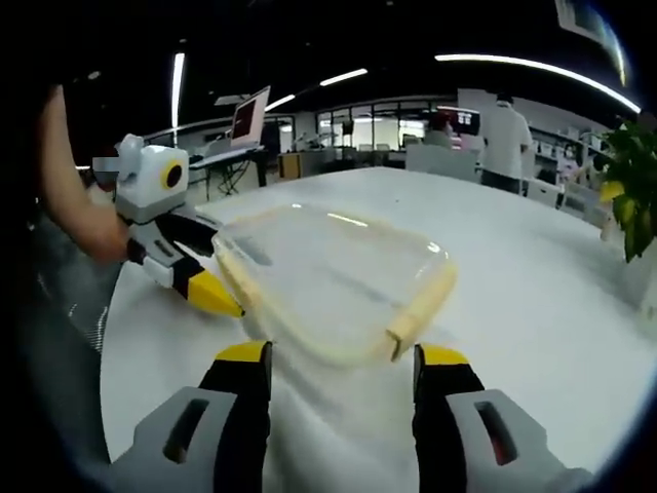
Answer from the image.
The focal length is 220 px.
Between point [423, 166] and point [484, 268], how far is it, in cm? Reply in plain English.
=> Around 120 cm.
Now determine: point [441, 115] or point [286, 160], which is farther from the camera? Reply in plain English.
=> That's point [286, 160].
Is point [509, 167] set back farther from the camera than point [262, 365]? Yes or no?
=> yes
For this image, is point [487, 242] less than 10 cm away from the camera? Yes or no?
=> no
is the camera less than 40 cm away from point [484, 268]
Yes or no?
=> yes
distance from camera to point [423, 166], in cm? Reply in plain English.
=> Somewhere near 123 cm.
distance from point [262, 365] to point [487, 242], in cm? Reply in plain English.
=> approx 35 cm
